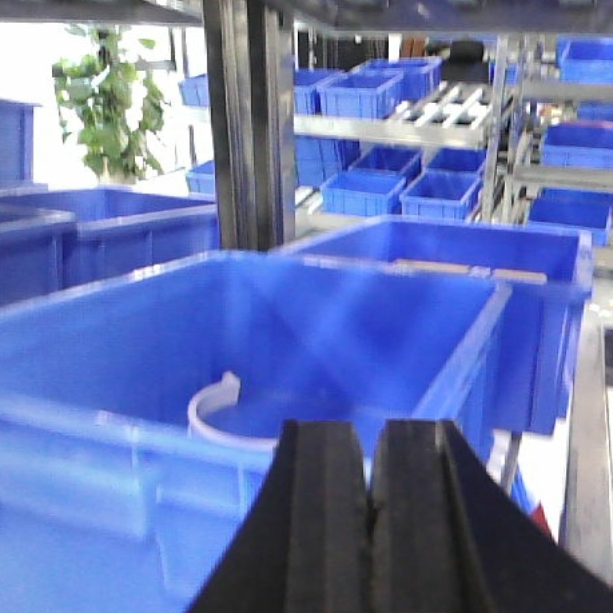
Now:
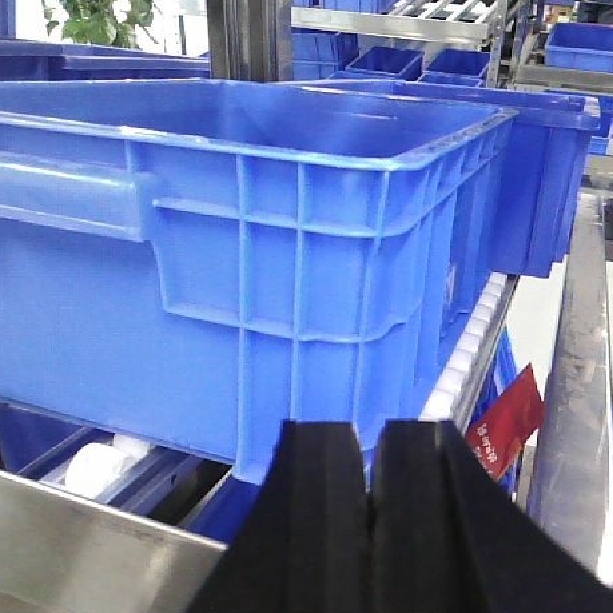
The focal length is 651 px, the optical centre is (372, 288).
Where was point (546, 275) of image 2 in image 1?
[550, 433]
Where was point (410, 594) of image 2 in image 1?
on the gripper
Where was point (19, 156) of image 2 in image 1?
[31, 446]
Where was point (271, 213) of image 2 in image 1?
hidden
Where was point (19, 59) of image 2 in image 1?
[34, 238]
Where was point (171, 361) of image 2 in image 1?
out of view
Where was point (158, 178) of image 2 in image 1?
[162, 469]
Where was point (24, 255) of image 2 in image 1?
[33, 528]
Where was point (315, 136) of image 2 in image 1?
[318, 306]
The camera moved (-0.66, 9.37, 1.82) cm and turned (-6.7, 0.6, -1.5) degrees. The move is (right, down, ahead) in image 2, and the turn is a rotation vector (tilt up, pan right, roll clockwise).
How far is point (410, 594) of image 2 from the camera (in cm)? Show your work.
In image 1: it moves with the camera, so can't triangulate
Depth ≈ 7.6 cm
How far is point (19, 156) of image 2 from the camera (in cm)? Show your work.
In image 1: (31, 446)
Lens distortion: small
Without the rotation = (31, 446) rotated by (6.7, -0.6, 1.5) degrees = (26, 359)
Parallax in y = 359 - 156 = 203 px
Pixels from centre = 359 - 288 = 71 px
Depth = (focal length * move down - pixels from centre * move ahead) / parallax = (651 * 9.37 - 71 * 1.82) / 203 = (6099.87 - 129.22) / 203 = 5970.65 / 203 = 29.4 cm
